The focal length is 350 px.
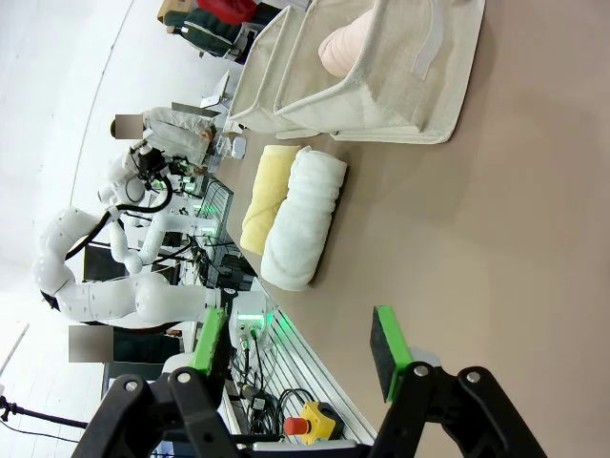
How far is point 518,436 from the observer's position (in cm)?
7.1

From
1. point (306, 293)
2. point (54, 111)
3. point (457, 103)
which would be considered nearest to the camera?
point (457, 103)

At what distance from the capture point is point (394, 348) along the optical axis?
0.118 metres

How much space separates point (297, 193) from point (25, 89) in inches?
165.81

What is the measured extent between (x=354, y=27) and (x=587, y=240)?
0.383m

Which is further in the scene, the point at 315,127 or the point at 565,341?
the point at 315,127

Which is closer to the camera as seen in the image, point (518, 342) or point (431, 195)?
point (518, 342)

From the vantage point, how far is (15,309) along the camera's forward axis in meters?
2.980

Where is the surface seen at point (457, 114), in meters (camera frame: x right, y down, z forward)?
(0.157, -0.125, 0.321)

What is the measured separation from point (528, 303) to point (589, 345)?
6.3cm

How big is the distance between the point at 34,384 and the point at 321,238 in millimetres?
3447

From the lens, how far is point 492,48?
0.291 m

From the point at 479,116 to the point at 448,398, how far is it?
295mm

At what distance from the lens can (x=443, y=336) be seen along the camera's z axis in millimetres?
295

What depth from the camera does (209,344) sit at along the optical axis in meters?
0.120

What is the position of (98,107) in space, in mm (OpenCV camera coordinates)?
(-2332, -1447, 3223)

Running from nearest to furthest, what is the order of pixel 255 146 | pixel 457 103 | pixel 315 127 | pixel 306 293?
pixel 457 103, pixel 315 127, pixel 306 293, pixel 255 146

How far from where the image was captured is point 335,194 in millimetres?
494

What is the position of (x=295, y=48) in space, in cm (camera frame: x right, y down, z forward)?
(-1.7, -30.8, 51.1)

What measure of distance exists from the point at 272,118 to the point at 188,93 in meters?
3.616

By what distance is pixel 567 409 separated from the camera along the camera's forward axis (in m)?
0.170

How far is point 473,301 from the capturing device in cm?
27.5

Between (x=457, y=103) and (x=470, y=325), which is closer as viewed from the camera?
(x=470, y=325)
